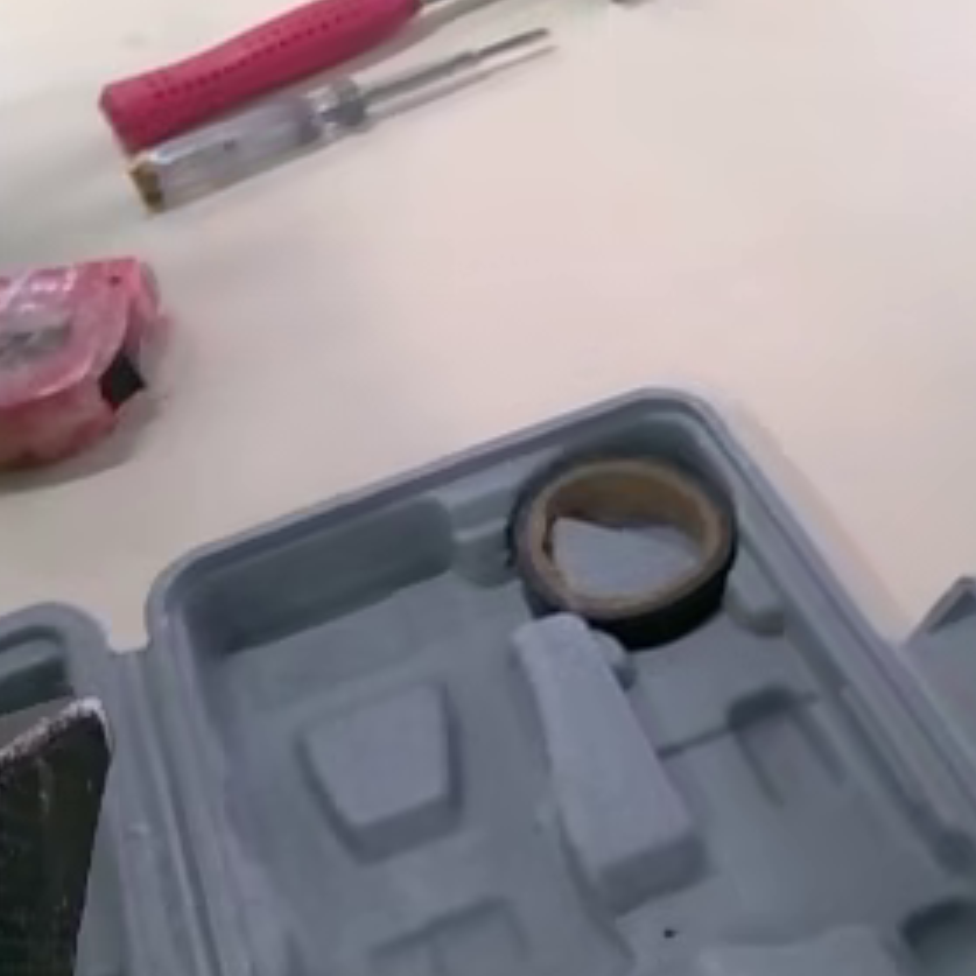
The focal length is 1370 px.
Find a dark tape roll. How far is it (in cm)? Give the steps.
Position in the image: (599, 488)
Edge pixels: (520, 505), (726, 582)
Size in the image = √((726 - 520)² + (582 - 505)²) = 220 px
Actual size ≈ 4.4 cm
Depth = focal length · actual size / size in the image = 1370 · 4.4 / 220 = 27.4 cm
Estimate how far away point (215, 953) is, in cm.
22.0
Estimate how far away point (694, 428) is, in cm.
27.2
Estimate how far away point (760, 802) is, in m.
0.226
